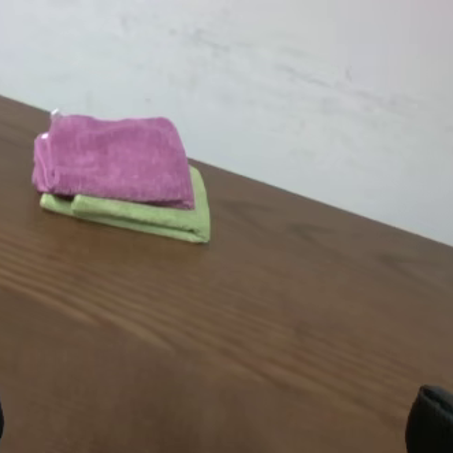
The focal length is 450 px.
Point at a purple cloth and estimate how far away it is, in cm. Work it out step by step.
Position in the image: (108, 159)
Edges: (34, 156), (187, 164)
Span in pixels = sqrt((187 - 34)^2 + (164 - 156)^2) = 153 px
True span ≈ 15.3 cm
Depth = focal length * true span / span in pixels = 450 * 15.3 / 153 = 45.0 cm
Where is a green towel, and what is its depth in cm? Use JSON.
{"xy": [181, 225], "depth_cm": 44.1}
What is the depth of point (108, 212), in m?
0.422
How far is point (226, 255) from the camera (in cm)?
45.1
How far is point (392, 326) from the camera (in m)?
0.425
